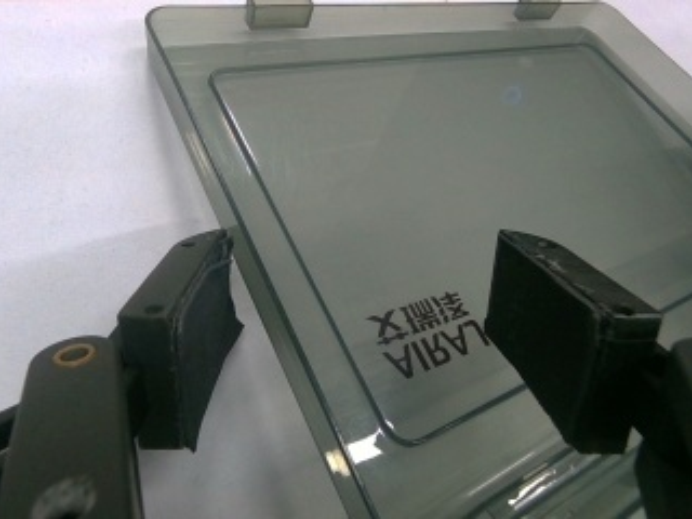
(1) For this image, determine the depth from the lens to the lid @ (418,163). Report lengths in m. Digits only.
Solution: 0.14
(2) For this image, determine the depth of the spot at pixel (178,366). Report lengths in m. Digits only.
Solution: 0.06
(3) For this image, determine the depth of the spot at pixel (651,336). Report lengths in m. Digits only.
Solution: 0.07
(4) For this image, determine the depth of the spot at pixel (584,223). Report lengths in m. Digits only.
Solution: 0.17
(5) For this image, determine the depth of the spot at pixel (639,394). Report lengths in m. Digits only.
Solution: 0.07
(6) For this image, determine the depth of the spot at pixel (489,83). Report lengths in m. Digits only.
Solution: 0.18
